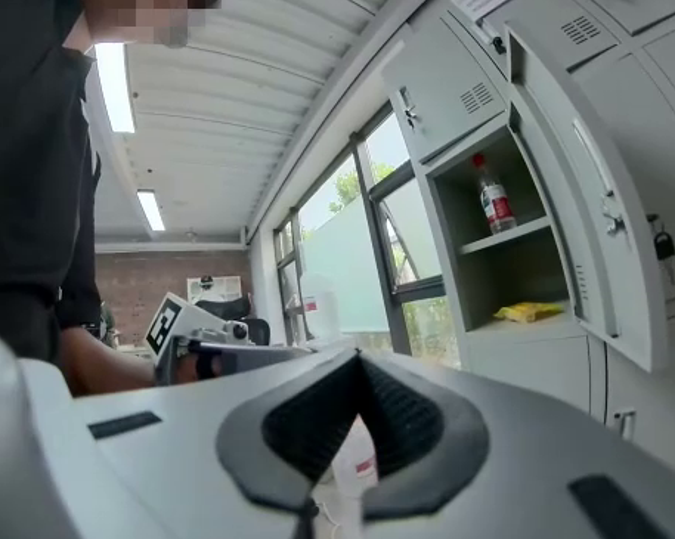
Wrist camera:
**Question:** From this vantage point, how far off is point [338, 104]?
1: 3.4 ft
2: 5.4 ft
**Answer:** 2

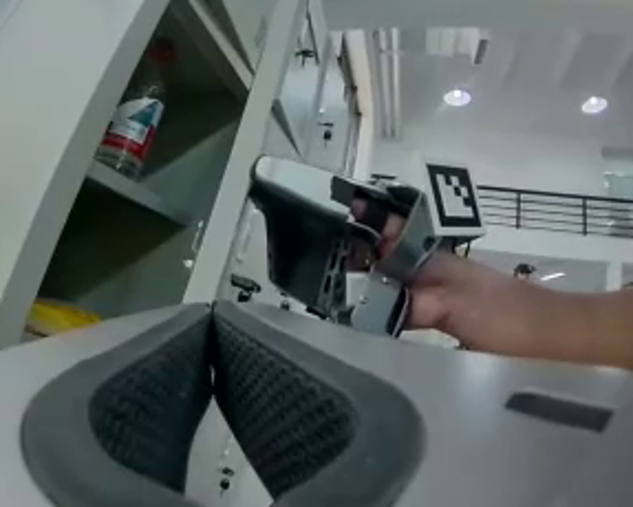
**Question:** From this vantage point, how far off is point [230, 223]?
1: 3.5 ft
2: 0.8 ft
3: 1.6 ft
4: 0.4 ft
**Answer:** 2

